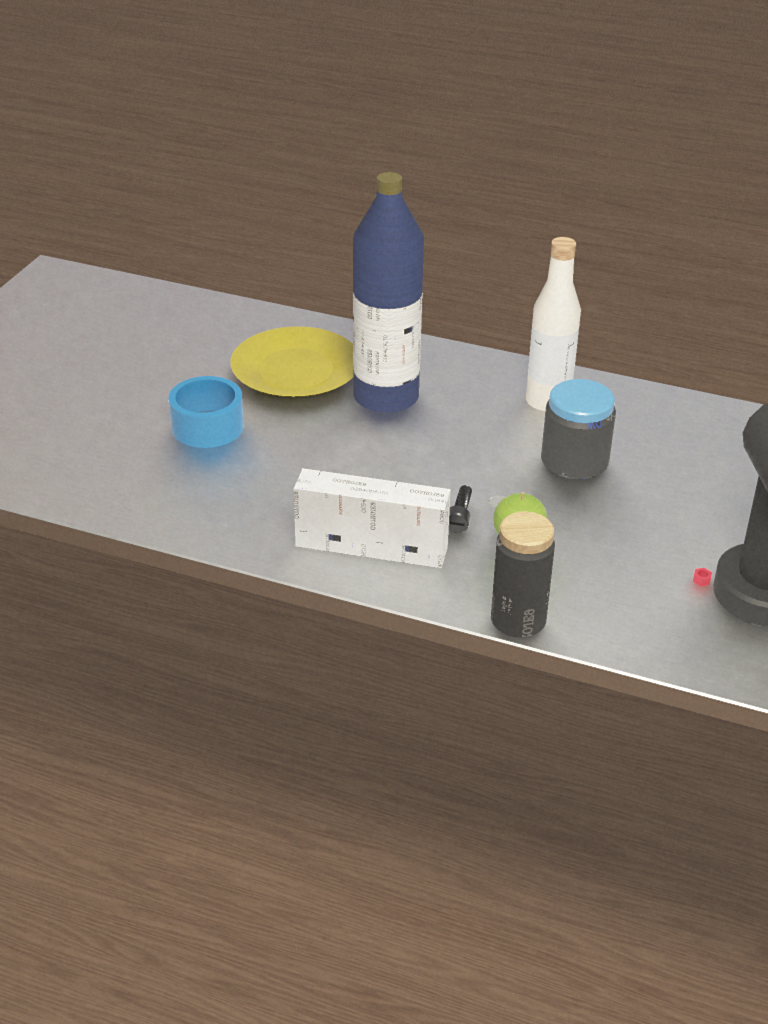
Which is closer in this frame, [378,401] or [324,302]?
[378,401]

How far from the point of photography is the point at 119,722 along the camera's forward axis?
8.320 feet

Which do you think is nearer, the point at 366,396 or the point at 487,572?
the point at 487,572

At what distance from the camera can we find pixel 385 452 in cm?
180.1

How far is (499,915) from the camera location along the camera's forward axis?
222.4cm

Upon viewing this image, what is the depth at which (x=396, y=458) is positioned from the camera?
1791 millimetres

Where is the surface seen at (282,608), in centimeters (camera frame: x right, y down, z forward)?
(-19.8, 18.8, 277.8)

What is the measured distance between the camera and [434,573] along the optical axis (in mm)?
1617

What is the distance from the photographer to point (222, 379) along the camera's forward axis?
72.49 inches

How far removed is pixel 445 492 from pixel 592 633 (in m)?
0.226

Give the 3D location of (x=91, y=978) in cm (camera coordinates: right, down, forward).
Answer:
(-43.7, 69.7, 212.7)

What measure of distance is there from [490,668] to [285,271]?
158.4 cm

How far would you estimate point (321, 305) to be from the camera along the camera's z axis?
12.142 ft

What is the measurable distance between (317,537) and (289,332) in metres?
0.464

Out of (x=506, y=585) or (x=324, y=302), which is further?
(x=324, y=302)

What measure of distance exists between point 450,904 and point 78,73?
11.909ft

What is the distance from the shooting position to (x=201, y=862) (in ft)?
7.536

